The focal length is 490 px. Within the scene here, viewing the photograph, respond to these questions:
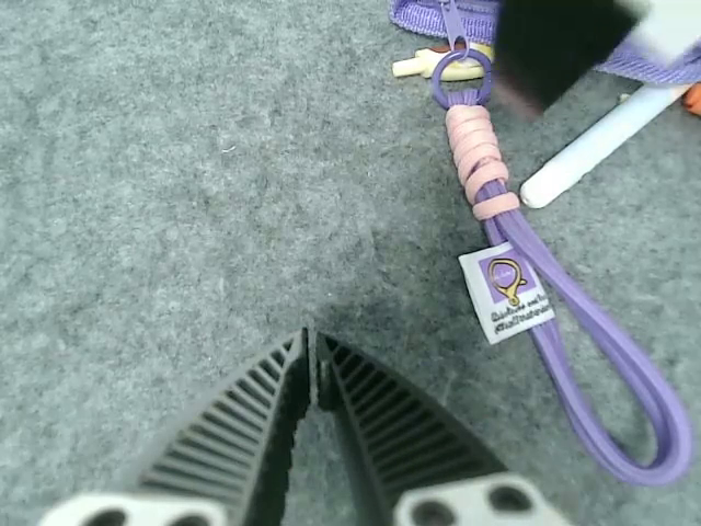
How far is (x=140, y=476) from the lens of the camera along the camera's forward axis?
7.8cm

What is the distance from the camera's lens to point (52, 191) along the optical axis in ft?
0.564

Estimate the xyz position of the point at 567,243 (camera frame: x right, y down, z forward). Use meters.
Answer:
(0.075, -0.007, 0.170)

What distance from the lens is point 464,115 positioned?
6.79 inches

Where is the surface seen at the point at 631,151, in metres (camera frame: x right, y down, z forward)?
(0.104, -0.041, 0.183)

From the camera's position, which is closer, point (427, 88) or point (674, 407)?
point (674, 407)

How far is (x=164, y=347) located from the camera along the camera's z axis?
0.511ft

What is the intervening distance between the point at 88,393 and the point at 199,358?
3.4cm

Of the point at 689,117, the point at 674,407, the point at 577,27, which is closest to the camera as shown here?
the point at 577,27

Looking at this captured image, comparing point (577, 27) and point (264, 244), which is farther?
point (264, 244)

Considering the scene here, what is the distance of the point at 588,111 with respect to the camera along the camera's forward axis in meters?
0.188

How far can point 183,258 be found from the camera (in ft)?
0.543

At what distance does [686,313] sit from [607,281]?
0.027 m

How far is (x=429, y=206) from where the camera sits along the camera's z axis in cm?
17.4

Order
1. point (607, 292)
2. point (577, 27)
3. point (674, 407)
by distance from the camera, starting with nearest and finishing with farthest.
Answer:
point (577, 27) → point (674, 407) → point (607, 292)

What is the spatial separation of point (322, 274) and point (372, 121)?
6.3cm

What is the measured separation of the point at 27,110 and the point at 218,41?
75 millimetres

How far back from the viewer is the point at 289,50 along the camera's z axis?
0.194 meters

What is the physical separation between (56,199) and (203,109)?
6.0cm

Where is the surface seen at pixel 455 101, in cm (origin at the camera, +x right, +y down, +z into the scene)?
(3.9, -6.0, 18.3)

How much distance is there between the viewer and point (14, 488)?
14.1 cm

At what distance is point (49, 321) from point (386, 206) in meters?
0.115

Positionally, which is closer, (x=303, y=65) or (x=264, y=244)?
(x=264, y=244)
